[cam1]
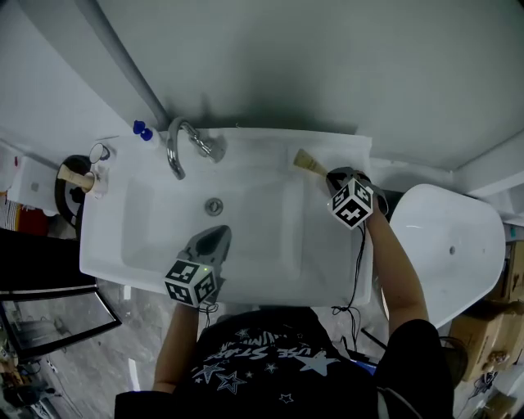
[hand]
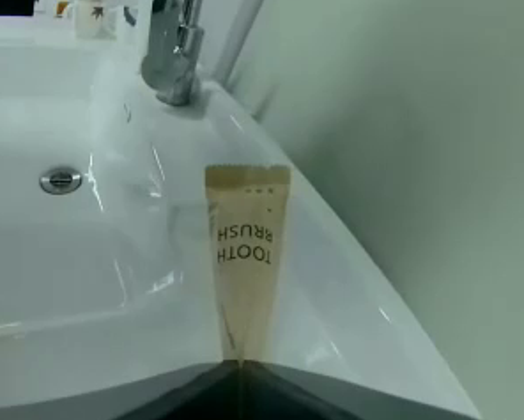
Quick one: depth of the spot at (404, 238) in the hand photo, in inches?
12.0 inches

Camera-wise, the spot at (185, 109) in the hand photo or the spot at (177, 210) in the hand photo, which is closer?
the spot at (177, 210) in the hand photo

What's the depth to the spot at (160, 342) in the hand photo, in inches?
5.9 inches

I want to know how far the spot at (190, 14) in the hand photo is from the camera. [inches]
11.6 inches

